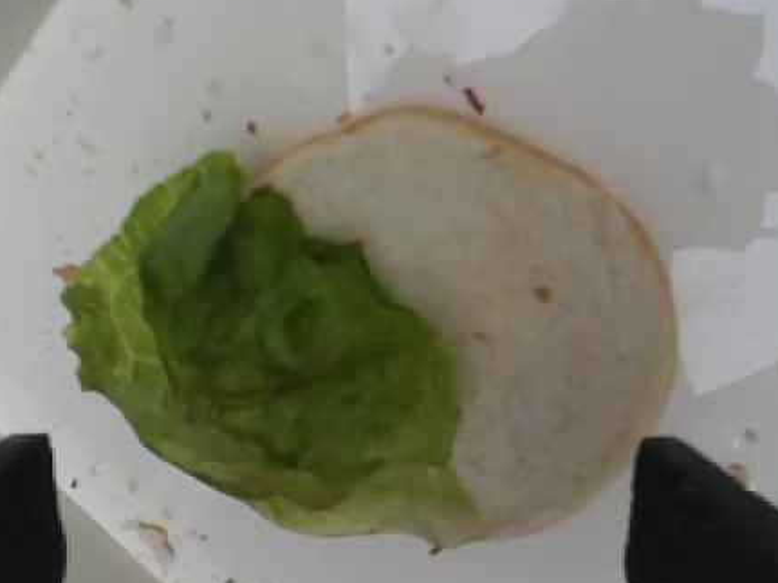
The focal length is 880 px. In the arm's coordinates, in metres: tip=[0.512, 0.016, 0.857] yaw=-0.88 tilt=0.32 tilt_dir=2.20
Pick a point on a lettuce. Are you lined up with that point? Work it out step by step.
Lettuce: at (259, 360)
Where the gripper would land: (434, 335)
Gap right in the picture ~ -0.029 m
Gap up in the picture ~ -0.001 m
Picture right, in the arm's axes = (cos(yaw), sin(yaw)) = (cos(-0.88), sin(-0.88)) = (0.637, -0.771)
Picture up, in the arm's axes = (-sin(yaw), cos(yaw)) = (0.771, 0.637)
Move = gap right * picture right + gap up * picture up = -0.029 * (0.637, -0.771) + (-0.001) * (0.771, 0.637) = (-0.019, 0.022) m
Goal = tip + move = (0.512, 0.016) + (-0.019, 0.022) = (0.493, 0.038) m
Length of the move = sqrt((-0.019)**2 + 0.022**2) = 0.029 m
Lined up (within 0.02 m)? 0.029 >= 0.02, so no
